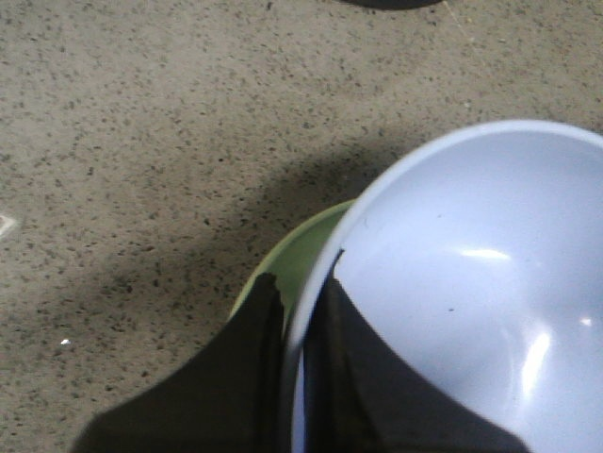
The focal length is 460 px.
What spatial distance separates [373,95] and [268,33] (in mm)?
61

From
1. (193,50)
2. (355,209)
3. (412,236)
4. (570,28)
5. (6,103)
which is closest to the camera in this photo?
(355,209)

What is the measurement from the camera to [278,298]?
0.108m

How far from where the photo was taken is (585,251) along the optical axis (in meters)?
0.154

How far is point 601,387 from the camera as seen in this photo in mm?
158

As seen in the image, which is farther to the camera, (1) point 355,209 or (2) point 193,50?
(2) point 193,50

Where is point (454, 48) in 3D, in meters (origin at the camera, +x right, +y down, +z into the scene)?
(0.082, -0.085, 0.252)

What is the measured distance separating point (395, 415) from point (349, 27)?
0.216 metres

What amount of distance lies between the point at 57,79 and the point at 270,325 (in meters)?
0.168

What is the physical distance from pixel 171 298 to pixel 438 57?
0.596ft

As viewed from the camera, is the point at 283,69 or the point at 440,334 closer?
the point at 440,334

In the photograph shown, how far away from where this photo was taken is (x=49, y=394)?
0.175 meters

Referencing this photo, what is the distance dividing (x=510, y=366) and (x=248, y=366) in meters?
0.123

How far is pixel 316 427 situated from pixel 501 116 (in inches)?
8.34

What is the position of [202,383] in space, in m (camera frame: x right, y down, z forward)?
(-0.015, 0.026, 0.068)

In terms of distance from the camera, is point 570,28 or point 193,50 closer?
point 193,50

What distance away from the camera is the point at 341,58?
236 mm

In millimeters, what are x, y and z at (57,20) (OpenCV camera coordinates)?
(-110, -84, 210)

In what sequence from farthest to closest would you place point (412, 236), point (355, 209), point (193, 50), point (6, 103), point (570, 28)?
point (570, 28), point (193, 50), point (6, 103), point (412, 236), point (355, 209)

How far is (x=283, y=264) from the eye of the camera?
0.157 metres

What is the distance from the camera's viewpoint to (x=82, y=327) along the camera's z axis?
0.598ft

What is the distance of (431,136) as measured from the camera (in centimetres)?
23.5

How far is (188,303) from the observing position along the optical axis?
0.193 m
